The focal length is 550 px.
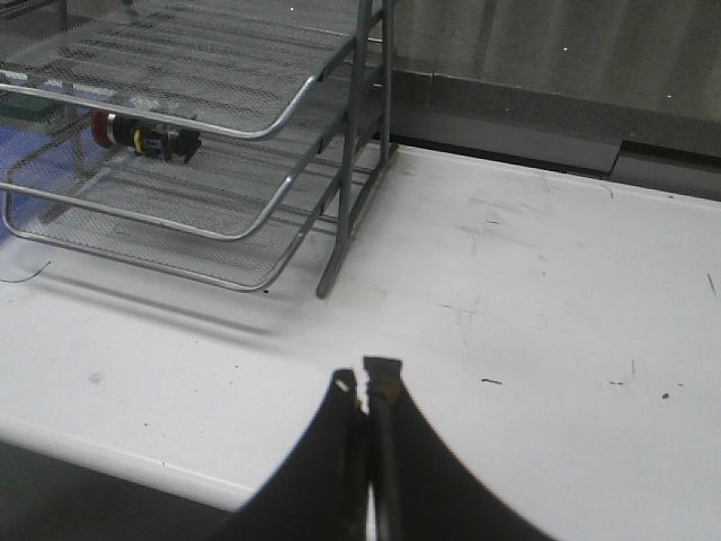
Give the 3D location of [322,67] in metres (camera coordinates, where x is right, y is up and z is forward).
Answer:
(-0.023, 0.130, 0.380)

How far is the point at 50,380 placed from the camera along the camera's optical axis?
15.50 inches

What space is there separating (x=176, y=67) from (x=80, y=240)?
0.603 ft

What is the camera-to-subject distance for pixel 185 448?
1.180ft

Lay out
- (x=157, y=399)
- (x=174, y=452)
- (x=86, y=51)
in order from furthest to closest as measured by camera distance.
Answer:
(x=86, y=51), (x=157, y=399), (x=174, y=452)

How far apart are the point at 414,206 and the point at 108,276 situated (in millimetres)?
304

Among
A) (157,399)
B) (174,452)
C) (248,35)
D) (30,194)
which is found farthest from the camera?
(248,35)

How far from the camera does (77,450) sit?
356 mm

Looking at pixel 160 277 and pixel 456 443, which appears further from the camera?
pixel 160 277

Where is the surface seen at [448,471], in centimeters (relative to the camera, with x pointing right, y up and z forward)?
(1.2, -2.9, 7.5)

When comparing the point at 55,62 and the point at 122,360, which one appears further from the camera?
the point at 55,62

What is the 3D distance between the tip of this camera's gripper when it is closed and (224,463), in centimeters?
27.0

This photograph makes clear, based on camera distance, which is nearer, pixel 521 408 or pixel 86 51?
pixel 521 408

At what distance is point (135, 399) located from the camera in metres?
0.385

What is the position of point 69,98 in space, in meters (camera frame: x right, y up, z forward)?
(-0.202, 0.111, 0.393)

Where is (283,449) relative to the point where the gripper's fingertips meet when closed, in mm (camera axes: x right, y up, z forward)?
(-51, -93, 247)

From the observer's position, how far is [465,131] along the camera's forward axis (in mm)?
664

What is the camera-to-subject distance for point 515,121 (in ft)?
2.082

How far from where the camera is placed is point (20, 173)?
0.475 m

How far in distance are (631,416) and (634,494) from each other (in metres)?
0.062

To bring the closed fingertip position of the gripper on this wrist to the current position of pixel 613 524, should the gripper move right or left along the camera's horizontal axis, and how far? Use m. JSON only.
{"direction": "right", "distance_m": 0.152}

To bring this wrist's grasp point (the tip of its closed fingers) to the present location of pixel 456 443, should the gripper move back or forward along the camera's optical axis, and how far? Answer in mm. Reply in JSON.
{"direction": "forward", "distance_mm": 259}

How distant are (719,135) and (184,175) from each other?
0.560 m

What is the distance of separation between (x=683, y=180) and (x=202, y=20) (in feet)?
1.781

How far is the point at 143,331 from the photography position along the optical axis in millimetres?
433

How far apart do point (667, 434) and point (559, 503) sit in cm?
10.5

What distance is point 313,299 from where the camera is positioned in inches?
18.62
